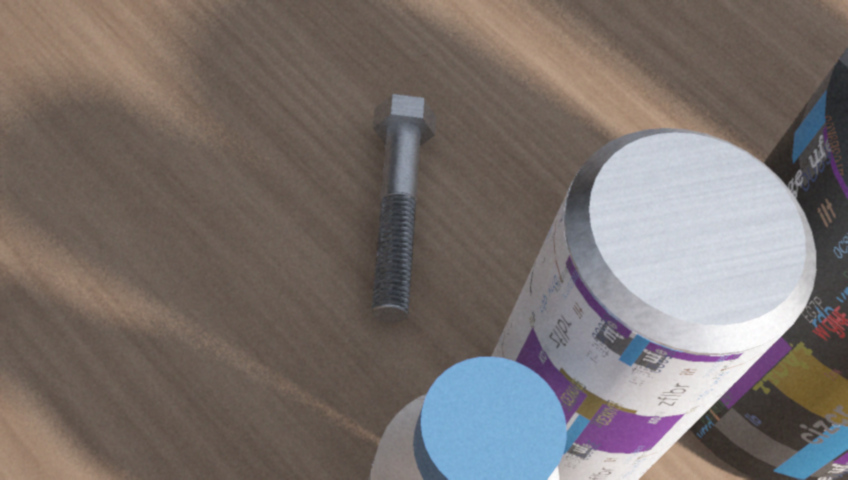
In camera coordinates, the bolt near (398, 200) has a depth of 354 mm.
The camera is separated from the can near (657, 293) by 211 mm.
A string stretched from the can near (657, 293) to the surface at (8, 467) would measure 199 mm.
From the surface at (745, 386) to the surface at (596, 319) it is 103 mm.
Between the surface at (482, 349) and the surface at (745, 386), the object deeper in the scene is the surface at (482, 349).
